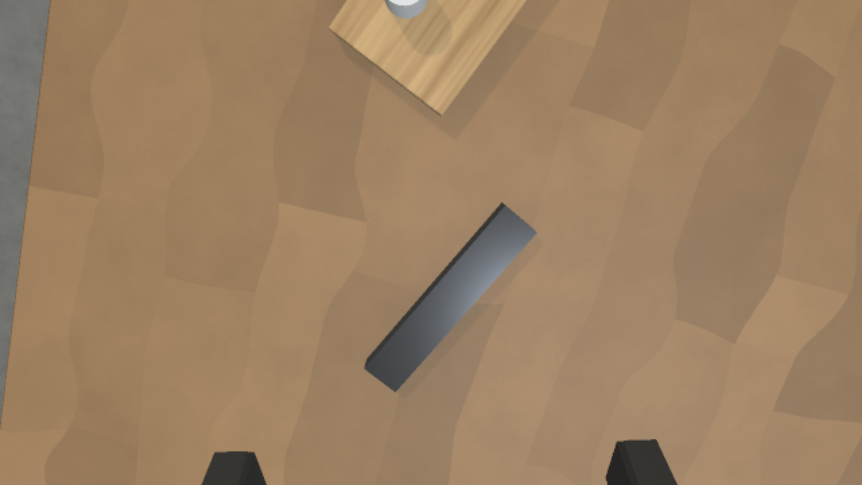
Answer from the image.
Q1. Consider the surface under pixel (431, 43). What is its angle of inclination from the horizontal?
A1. 0°

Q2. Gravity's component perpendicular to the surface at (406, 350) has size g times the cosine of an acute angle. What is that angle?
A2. 0°

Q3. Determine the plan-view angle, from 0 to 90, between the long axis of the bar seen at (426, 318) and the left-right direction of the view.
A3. 50°

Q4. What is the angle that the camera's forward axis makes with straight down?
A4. 12°

